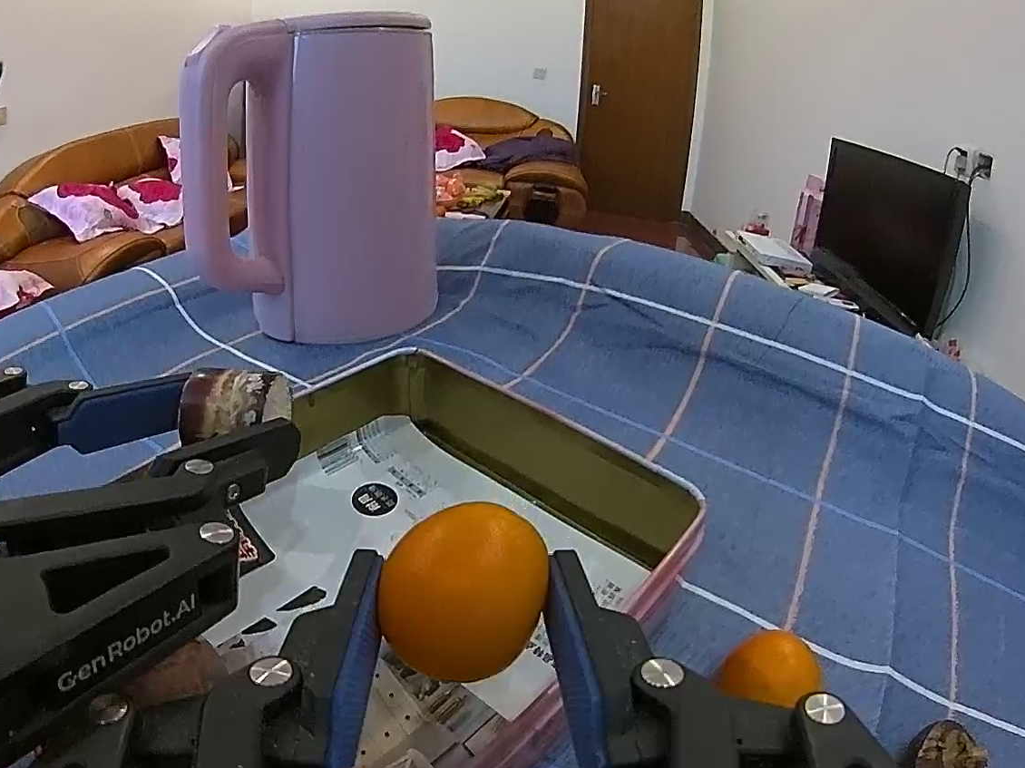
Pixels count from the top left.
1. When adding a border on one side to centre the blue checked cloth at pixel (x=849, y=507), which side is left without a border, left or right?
left
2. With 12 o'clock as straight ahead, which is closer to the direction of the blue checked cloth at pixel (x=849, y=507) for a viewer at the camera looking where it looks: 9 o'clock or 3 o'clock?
3 o'clock
